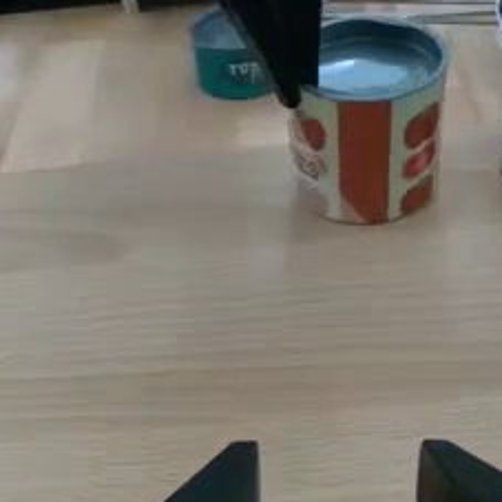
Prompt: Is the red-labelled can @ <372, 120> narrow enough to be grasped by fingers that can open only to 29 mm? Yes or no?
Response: no

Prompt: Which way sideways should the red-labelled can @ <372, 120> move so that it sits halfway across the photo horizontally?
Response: left

